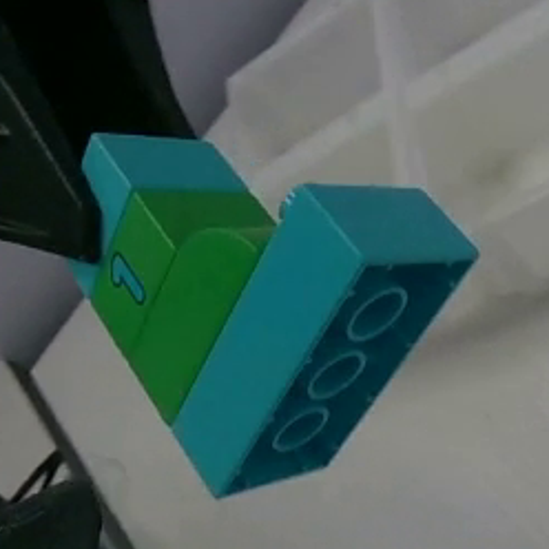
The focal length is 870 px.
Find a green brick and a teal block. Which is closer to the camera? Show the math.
Green brick: at (162, 220), depth ≈ 17.3 cm
Teal block: at (359, 268), depth ≈ 13.9 cm
Comparison: 13.9 < 17.3
Closer to the camera: teal block
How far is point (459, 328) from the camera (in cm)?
54.2
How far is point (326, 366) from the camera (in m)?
0.158
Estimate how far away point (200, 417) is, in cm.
17.0
